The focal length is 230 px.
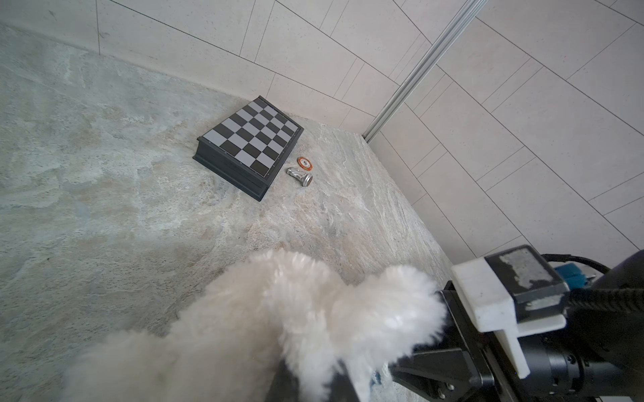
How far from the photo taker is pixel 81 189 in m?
0.25

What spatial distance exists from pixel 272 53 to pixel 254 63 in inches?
1.89

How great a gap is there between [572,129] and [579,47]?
17.2cm

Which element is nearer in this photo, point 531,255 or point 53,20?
point 531,255

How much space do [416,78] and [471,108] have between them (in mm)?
209

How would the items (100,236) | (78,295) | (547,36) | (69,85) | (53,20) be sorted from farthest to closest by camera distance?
(547,36) > (53,20) > (69,85) > (100,236) > (78,295)

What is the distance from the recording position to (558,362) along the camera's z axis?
0.17m

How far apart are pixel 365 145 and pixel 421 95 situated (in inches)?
9.38

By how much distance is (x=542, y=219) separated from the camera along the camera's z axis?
22.59 inches

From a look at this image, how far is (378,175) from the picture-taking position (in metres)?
0.74

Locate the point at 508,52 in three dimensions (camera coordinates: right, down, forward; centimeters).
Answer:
(53.0, -40.6, 60.3)

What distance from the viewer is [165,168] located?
0.33m

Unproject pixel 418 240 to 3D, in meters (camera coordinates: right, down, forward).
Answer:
(0.305, 0.070, 0.636)

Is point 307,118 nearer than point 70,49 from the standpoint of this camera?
No

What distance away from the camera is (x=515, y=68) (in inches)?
23.43

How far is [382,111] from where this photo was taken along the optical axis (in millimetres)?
856

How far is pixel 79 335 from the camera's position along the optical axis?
190 mm

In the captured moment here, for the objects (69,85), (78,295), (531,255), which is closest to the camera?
(531,255)

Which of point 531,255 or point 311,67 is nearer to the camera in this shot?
point 531,255

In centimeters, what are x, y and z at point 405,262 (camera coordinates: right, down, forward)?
(22.4, 10.9, 53.3)

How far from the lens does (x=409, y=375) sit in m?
0.20

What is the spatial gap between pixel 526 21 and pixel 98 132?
0.95 metres

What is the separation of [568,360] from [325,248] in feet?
0.98
